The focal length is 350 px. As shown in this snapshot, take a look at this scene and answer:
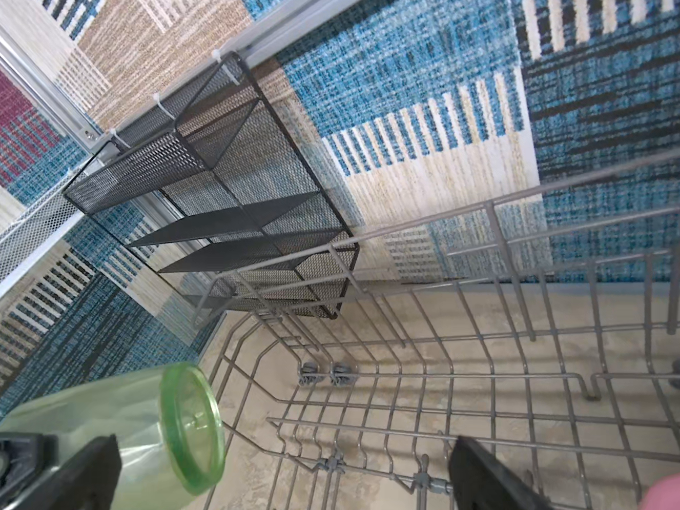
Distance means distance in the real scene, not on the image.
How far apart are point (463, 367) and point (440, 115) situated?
0.887 feet

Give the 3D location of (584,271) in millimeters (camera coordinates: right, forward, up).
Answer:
(282, 463, -20)

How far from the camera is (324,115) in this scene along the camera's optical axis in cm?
42.5

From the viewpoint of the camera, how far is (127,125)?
0.481 metres

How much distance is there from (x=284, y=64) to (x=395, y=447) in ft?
1.398

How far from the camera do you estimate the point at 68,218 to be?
52.0 centimetres

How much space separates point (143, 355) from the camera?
2.130ft

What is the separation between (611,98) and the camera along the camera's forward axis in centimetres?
33.5

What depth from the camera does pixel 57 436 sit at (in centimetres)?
13.8

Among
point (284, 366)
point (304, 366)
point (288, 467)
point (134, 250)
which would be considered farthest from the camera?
point (134, 250)

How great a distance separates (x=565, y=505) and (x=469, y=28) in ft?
1.263

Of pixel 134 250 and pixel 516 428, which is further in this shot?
pixel 134 250

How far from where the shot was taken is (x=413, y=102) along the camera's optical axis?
0.385 metres

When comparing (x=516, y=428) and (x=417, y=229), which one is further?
(x=417, y=229)

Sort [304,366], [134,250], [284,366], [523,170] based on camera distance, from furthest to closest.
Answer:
[134,250] → [284,366] → [304,366] → [523,170]

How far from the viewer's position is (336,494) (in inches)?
15.51

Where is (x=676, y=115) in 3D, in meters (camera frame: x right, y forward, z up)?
(0.265, 0.330, 0.104)

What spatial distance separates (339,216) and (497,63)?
23.4cm

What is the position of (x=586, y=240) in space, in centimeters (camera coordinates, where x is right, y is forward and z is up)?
(26.7, 43.5, 1.5)

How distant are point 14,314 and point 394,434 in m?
0.598

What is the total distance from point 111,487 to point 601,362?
43.4 cm

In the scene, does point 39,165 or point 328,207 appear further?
point 39,165

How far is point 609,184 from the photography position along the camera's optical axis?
386 mm
